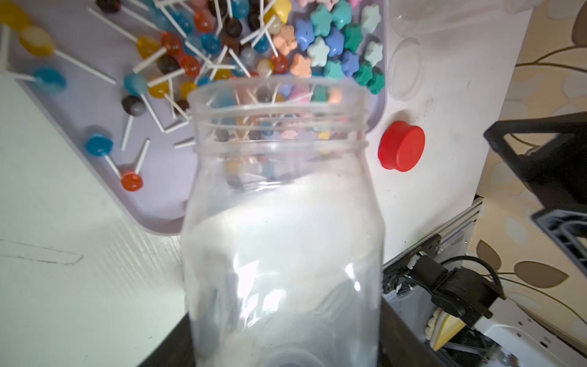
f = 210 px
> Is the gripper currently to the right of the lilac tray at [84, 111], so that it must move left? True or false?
true
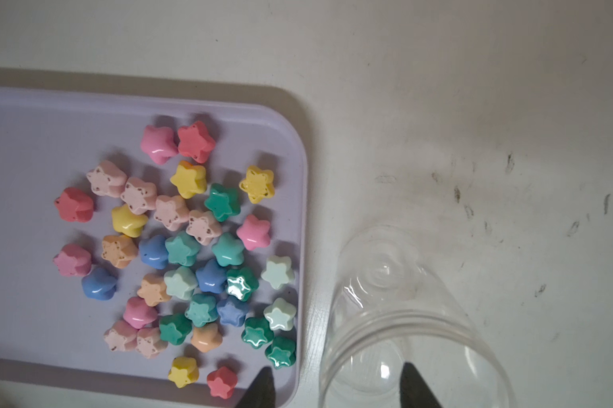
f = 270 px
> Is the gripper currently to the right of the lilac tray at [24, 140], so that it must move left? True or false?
true
